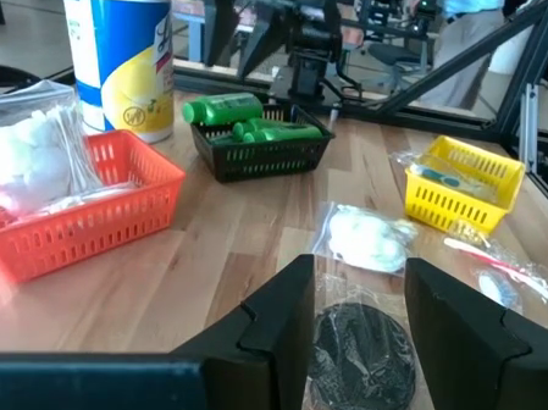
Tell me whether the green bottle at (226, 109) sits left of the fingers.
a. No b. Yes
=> b. Yes
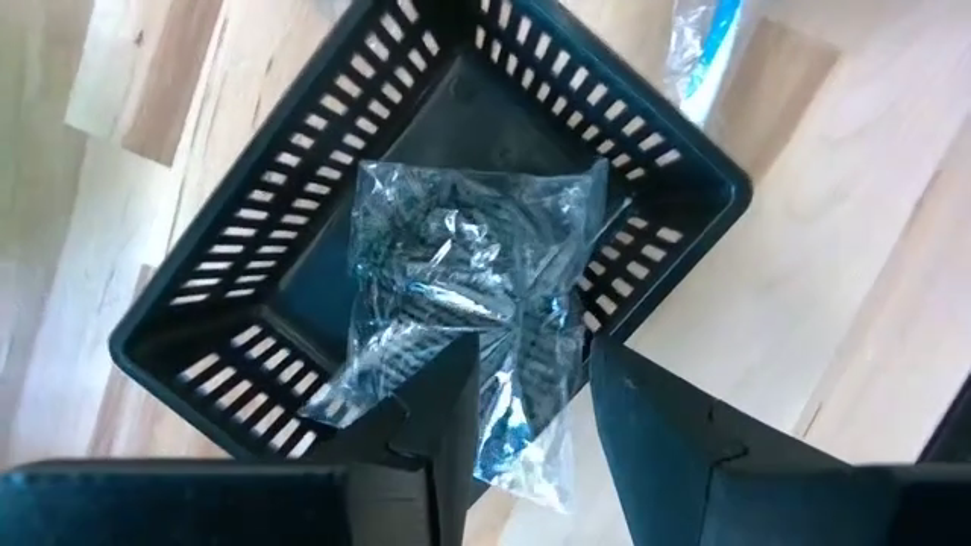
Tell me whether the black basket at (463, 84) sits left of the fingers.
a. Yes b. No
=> a. Yes
